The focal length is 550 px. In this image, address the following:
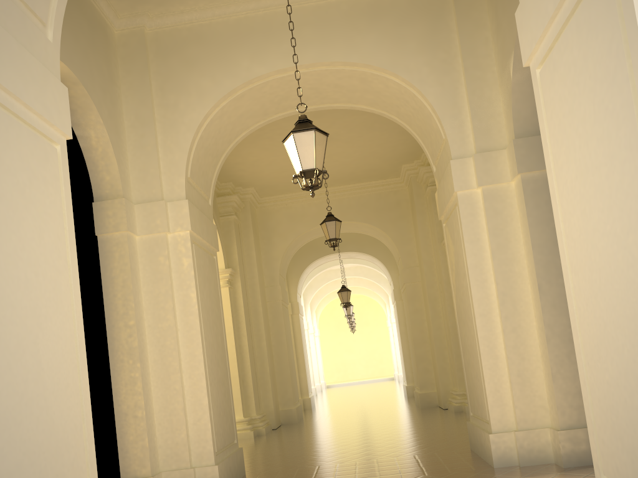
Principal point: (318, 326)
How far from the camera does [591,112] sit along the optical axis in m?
3.19

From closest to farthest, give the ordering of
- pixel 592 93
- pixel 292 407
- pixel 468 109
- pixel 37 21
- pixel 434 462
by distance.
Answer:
pixel 592 93 < pixel 37 21 < pixel 468 109 < pixel 434 462 < pixel 292 407

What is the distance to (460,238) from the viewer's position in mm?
7282

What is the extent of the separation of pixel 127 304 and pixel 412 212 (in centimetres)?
1027

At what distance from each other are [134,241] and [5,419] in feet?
14.6

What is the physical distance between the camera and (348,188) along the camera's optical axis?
1575cm

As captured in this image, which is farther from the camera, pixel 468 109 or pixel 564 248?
pixel 468 109

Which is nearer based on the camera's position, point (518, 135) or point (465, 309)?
point (518, 135)

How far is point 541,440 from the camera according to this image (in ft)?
22.1

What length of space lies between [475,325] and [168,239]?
167 inches

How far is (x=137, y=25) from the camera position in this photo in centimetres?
749

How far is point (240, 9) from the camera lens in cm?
749

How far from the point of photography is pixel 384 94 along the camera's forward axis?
315 inches

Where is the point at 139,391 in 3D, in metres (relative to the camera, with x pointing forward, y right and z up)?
(6.89, -2.26, -0.82)

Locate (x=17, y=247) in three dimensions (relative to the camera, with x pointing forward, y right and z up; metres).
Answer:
(3.49, -1.93, 0.50)

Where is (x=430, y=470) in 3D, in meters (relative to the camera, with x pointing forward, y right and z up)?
(7.14, 1.46, -1.90)

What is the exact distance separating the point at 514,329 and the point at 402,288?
9873 millimetres

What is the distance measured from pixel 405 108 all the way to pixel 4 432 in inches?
274

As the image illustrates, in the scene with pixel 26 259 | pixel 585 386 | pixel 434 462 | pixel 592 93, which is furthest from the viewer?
pixel 434 462

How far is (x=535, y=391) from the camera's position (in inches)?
268

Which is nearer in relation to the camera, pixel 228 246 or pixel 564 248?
pixel 564 248

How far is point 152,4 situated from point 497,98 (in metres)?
4.73

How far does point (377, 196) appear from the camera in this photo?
15816mm
